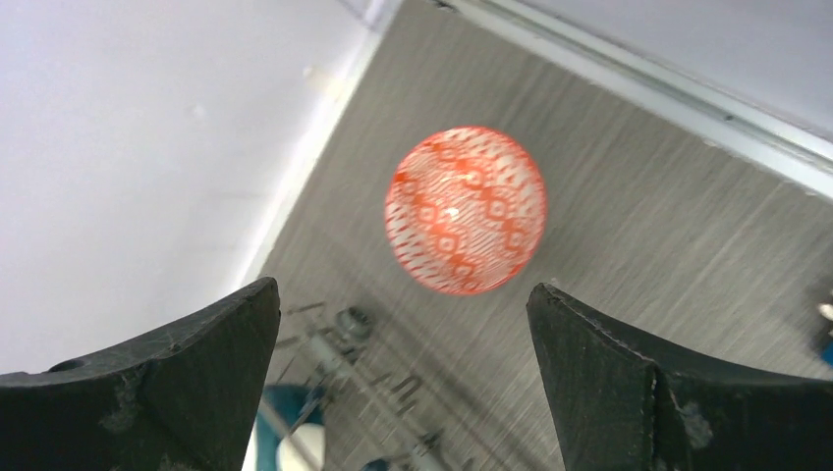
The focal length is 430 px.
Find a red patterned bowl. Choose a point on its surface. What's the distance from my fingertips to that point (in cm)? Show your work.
Where the fingertips would meet: at (402, 292), depth ~ 14.9 cm
Red patterned bowl: at (467, 193), depth ~ 30.5 cm
Forward = object depth - fingertip depth = 30.5 - 14.9 = 15.6 cm
Right of the fingertips ~ 4.3 cm
Down from the fingertips ~ -5.2 cm
Total distance = sqrt(forward**2 + right**2 + down**2) = sqrt(15.6**2 + 4.3**2 + (-5.2)**2) = 17.0 cm
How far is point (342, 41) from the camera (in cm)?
38.3
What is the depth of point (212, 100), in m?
0.326
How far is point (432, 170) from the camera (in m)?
0.316
